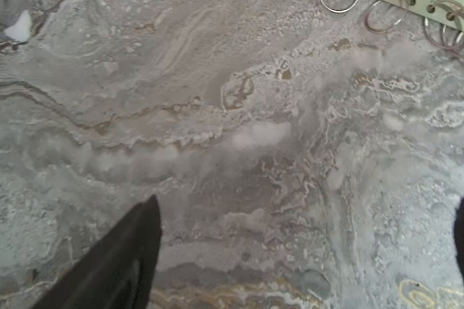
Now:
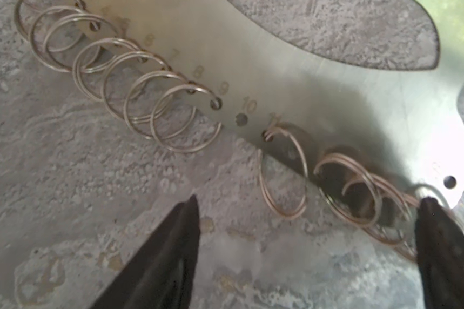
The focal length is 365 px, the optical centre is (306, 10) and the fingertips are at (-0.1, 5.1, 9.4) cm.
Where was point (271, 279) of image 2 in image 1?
[390, 72]
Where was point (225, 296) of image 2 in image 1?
[360, 87]
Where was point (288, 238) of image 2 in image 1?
[399, 45]
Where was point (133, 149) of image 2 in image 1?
[294, 3]
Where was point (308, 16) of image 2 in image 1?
out of view
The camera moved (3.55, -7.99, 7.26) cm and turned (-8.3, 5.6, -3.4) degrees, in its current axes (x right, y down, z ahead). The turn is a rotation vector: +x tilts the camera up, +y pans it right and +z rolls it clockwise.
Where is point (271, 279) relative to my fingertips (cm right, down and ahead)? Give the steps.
Same point in image 1: (390, 72)
Lens distortion: small
Corrected for the turn = (390, 72) rotated by (8.3, -5.6, 3.4) degrees = (350, 22)
Shift in y = 22 - 279 = -257 px
Pixels from centre = 22 - 10 = 12 px
Depth = (focal length × move down - pixels from centre × move ahead) / shift = (365 × (-7.99) - 12 × 7.26) / (-257) = (-2916.35 - 87.12) / (-257) = -3003.47 / (-257) = 11.7 cm
Right of the camera ≈ -1.1 cm
Down from the camera ≈ 8.1 cm
Offset = (right, down, depth) - fingertips = (-1.1, 8.1, 11.7) - (-0.1, 5.1, 9.4) = (-1.0, 3.0, 2.3) cm
Would the fingertips close on that exact spot? no
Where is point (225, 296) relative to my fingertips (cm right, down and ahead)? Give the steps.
Same point in image 1: (360, 87)
Lens distortion: small
Corrected for the turn = (360, 87) rotated by (8.3, -5.6, 3.4) degrees = (320, 35)
Shift in y = 35 - 296 = -261 px
Pixels from centre = 35 - 10 = 25 px
Depth = (focal length × move down - pixels from centre × move ahead) / shift = (365 × (-7.99) - 25 × 7.26) / (-261) = (-2916.35 - 181.5) / (-261) = -3097.85 / (-261) = 11.9 cm
Right of the camera ≈ -2.6 cm
Down from the camera ≈ 8.8 cm
Offset = (right, down, depth) - fingertips = (-2.6, 8.8, 11.9) - (-0.1, 5.1, 9.4) = (-2.5, 3.7, 2.5) cm
Would the fingertips close on that exact spot? no
